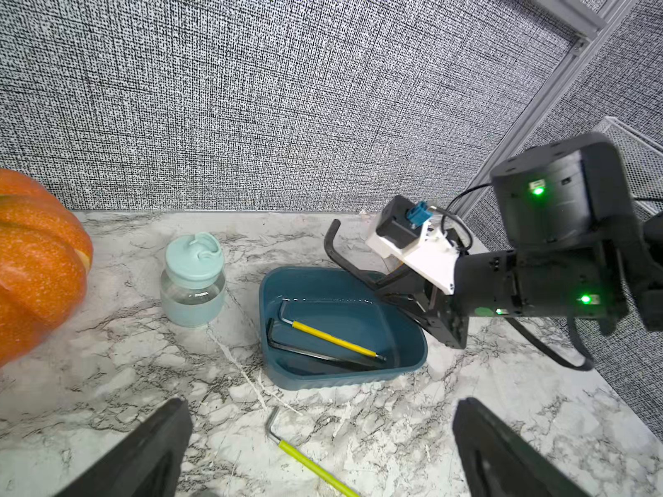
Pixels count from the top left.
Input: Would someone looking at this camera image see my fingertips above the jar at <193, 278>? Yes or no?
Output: no
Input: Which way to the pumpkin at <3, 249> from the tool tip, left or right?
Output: left
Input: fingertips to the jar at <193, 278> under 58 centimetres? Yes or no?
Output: yes
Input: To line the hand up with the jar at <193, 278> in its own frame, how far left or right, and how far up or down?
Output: left by 13.9 centimetres / down by 8.1 centimetres
